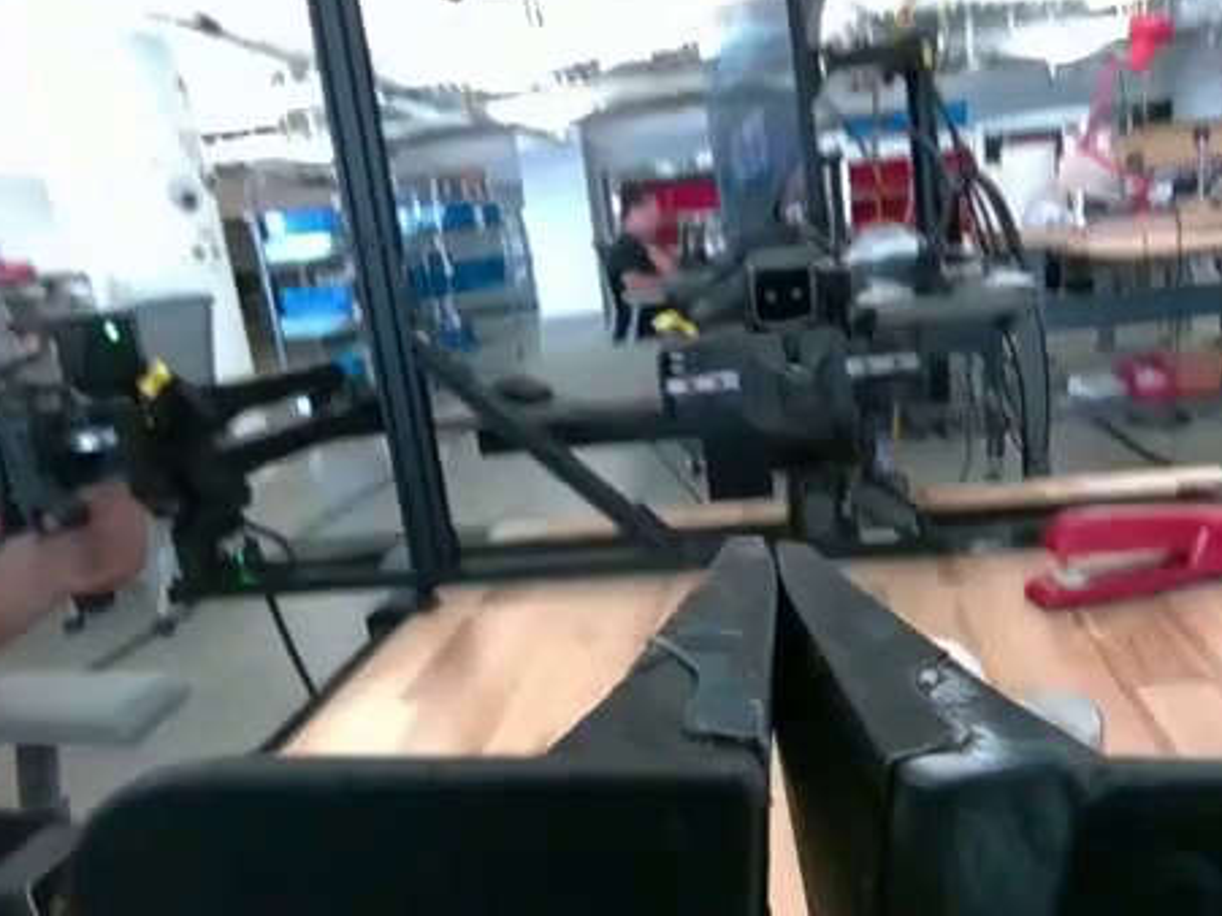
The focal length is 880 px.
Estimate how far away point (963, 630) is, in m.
0.614
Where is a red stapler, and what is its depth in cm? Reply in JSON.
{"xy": [1169, 546], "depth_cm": 63.2}
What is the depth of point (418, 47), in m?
4.387
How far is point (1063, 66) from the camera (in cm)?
402.5
